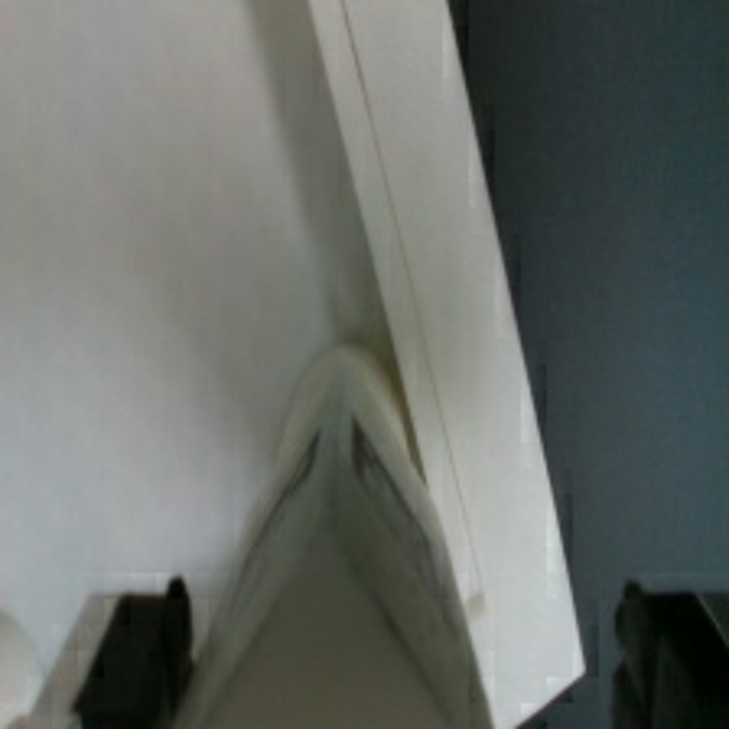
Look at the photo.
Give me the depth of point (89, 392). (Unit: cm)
13.9 cm
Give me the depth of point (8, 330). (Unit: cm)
13.6 cm
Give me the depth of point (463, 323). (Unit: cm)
11.7 cm
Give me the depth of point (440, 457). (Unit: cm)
12.0 cm
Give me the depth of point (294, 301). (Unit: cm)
13.9 cm
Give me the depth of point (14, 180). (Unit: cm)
13.3 cm
